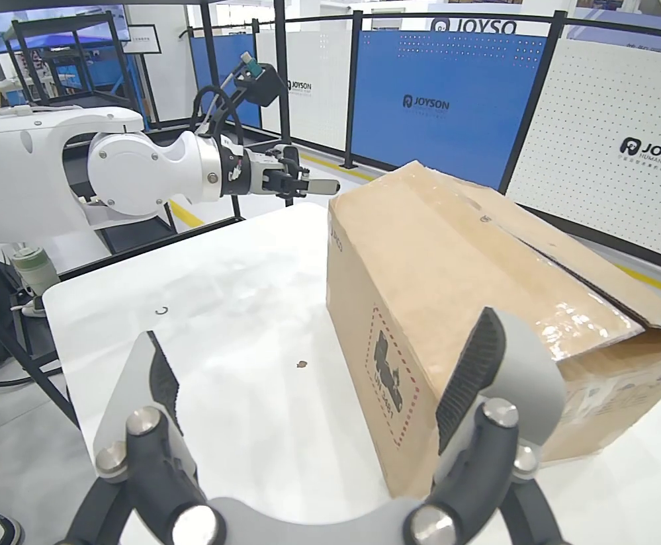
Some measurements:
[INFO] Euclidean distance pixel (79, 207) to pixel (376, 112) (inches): 113.4
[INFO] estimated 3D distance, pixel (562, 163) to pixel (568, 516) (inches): 91.5
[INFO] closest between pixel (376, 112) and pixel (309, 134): pixel (376, 112)
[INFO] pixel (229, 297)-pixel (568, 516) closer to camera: pixel (568, 516)
